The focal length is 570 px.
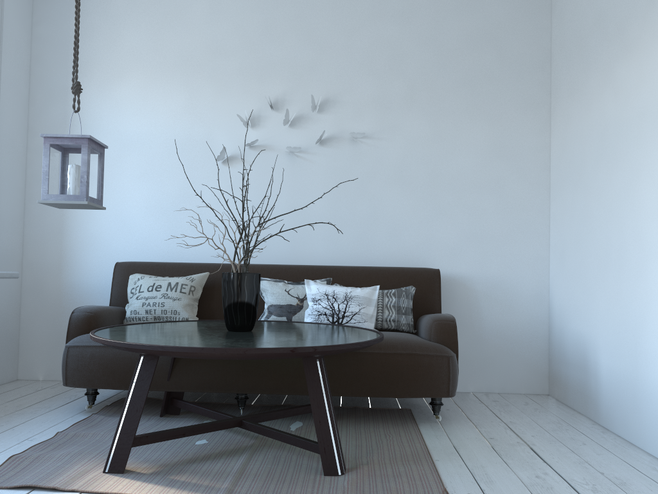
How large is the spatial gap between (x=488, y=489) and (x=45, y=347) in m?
3.19

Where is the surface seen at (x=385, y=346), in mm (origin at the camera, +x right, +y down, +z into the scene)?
(296, 462, 2962)

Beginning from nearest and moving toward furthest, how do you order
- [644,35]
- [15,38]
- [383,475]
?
[383,475] < [644,35] < [15,38]

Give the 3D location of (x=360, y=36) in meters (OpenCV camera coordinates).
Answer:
(0.22, -1.54, 3.98)

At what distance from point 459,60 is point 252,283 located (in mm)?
2363

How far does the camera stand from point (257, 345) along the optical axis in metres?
2.10

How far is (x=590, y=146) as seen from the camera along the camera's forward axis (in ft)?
10.6

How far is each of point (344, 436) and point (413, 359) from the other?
53cm

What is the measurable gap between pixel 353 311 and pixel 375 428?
705 millimetres

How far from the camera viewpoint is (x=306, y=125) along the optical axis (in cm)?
396

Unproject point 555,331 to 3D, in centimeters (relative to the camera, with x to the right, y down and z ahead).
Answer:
(149, 49, 374)

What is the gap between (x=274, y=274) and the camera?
3686 mm

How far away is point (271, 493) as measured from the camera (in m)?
1.98

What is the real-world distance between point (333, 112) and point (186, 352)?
96.0 inches

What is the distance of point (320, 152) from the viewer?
3.95 m

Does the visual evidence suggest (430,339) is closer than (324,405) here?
No

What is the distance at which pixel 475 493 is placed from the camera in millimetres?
2030

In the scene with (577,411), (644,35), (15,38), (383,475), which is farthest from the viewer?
(15,38)

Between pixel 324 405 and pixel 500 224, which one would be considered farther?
pixel 500 224

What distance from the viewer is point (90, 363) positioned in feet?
9.75

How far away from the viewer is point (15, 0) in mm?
3852

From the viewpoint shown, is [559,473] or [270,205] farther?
[270,205]

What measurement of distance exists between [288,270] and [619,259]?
192cm
